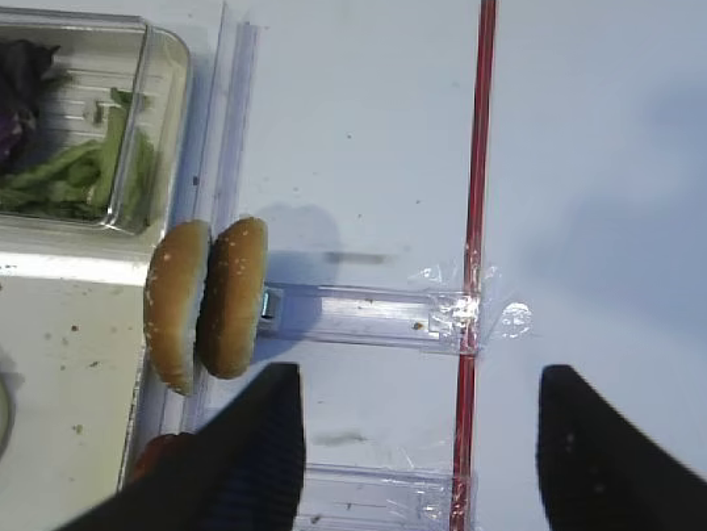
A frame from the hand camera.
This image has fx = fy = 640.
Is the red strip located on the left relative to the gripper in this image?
No.
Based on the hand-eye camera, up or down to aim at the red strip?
down
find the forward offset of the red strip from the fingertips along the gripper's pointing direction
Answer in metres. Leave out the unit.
0.196
